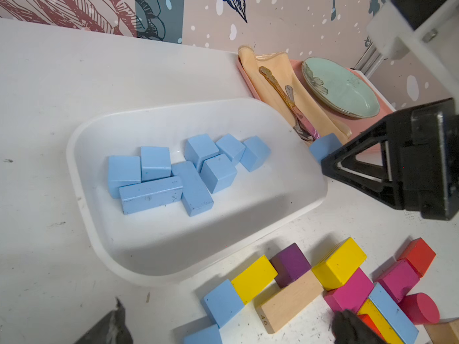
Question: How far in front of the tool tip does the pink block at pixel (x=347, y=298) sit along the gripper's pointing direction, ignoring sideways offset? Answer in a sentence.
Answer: Along the tool axis, the pink block at pixel (x=347, y=298) sits beyond the tool tip by 106 millimetres.

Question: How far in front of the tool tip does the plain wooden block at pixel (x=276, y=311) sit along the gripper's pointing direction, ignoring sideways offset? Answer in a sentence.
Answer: Along the tool axis, the plain wooden block at pixel (x=276, y=311) sits beyond the tool tip by 80 millimetres.

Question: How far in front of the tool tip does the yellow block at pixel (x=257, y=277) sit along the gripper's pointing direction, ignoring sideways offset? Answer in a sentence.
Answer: Along the tool axis, the yellow block at pixel (x=257, y=277) sits beyond the tool tip by 104 millimetres.

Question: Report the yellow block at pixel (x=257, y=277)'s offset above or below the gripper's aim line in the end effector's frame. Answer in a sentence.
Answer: For the arm to point straight at the yellow block at pixel (x=257, y=277), its up/down shift in the tool frame is 86 millimetres down.

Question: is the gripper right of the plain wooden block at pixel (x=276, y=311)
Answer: no

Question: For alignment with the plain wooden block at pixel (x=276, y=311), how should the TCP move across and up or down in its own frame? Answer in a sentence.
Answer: The sideways and vertical offset from the gripper's axis to the plain wooden block at pixel (x=276, y=311) is 47 millimetres to the right and 103 millimetres down.

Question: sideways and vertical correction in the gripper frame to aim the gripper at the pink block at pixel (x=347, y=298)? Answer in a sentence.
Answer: To line the gripper up with the pink block at pixel (x=347, y=298) in its own frame, it should move 130 millimetres to the right and 117 millimetres down.

